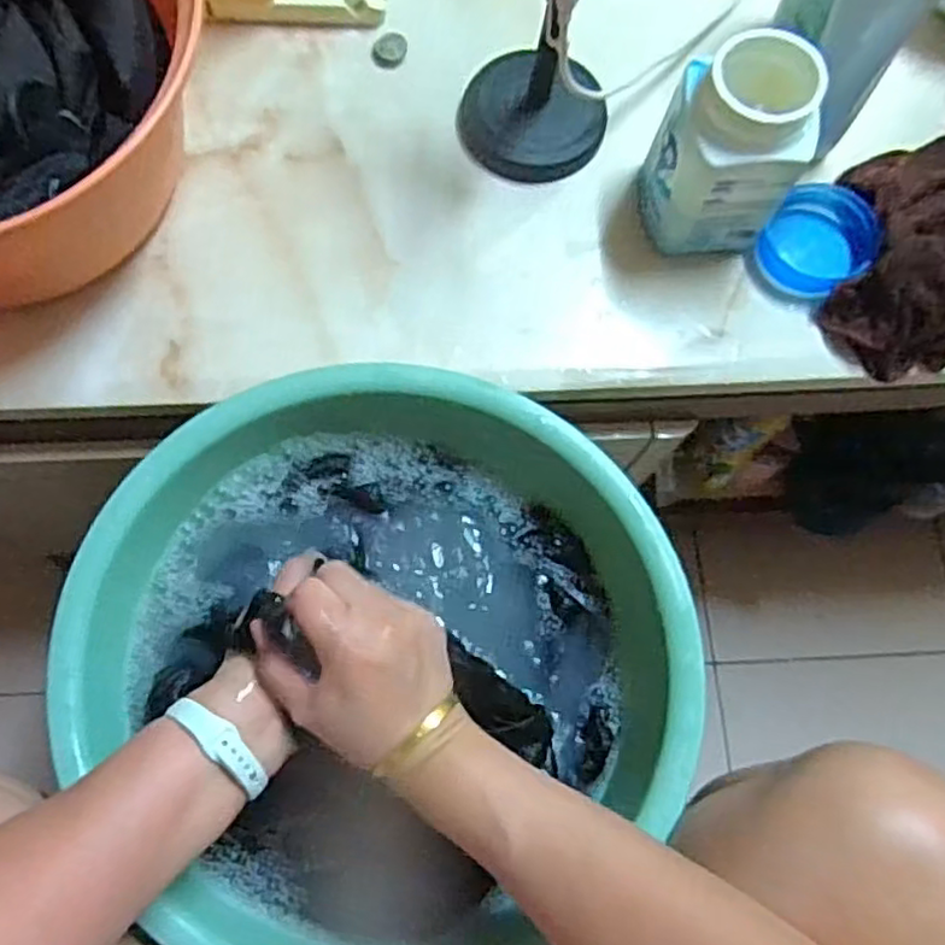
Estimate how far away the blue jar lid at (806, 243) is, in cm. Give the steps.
Edge pixels: (856, 193), (778, 296)
Actual size ≈ 9.5 cm
Apparent size = √((856 - 778)² + (296 - 193)²) = 129 px
Focal length ≈ 770 px
Distance from the camera = focal length · actual size / apparent size = 770 · 9.5 / 129 = 56.7 cm
